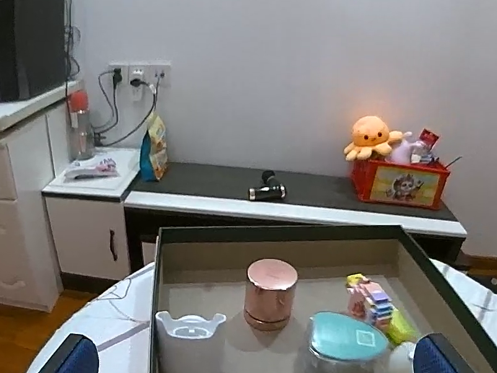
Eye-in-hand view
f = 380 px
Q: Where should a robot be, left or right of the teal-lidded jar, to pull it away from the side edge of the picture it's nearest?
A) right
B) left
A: B)
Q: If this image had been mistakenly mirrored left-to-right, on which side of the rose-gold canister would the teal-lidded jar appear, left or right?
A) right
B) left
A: B)
